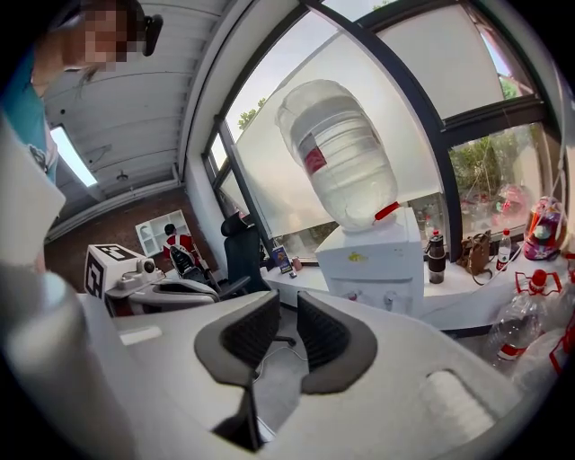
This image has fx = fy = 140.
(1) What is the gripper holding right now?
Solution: The gripper isn't holding anything; its jaws are open and empty.
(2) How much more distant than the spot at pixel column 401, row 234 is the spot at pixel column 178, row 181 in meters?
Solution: 2.13 m
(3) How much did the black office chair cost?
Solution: Can't tell from the photo.
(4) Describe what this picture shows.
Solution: A wide-angle view past a gripper's two dark jaws shows a room with a water dispenser topped by a large clear bottle, big windows, an office chair, and assorted bottles and bags on a white ledge, with a person partly visible at the upper left.
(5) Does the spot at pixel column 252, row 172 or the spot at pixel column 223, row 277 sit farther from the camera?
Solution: The spot at pixel column 223, row 277
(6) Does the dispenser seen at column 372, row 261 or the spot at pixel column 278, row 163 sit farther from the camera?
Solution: The spot at pixel column 278, row 163
